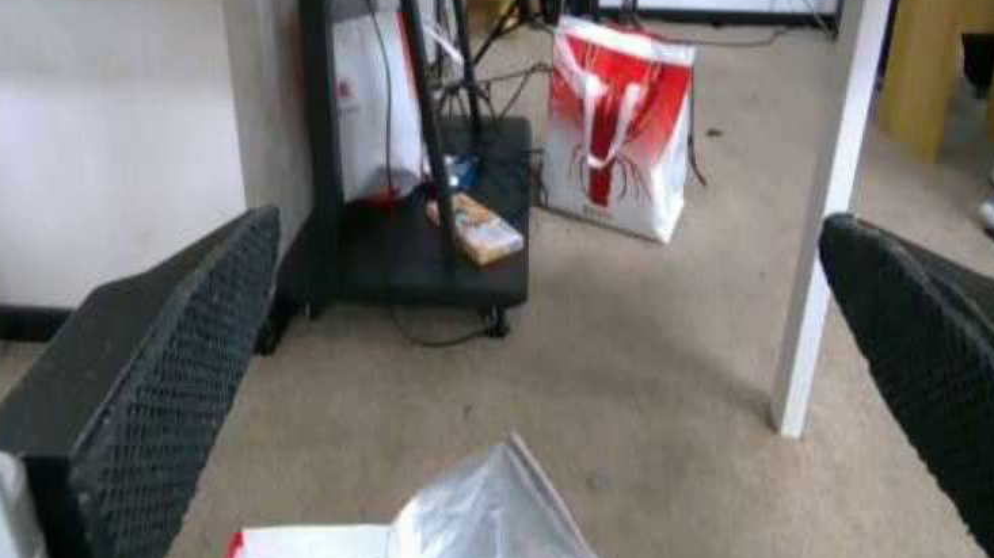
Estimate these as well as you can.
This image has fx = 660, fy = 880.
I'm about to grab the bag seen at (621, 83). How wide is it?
0.9 ft
